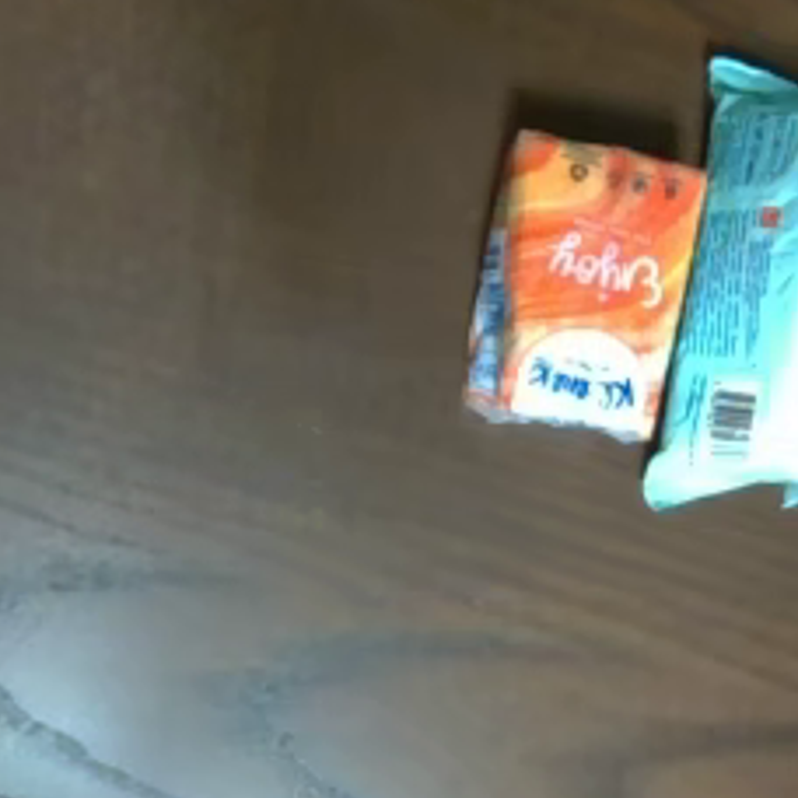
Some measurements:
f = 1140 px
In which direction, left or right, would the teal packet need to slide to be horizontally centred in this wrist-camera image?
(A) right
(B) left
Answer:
(B)
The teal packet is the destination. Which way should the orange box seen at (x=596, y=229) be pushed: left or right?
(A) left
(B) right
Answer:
(B)
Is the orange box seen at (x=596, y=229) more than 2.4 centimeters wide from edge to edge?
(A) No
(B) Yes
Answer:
(B)
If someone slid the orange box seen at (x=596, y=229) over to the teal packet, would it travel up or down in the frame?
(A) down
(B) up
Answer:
(A)
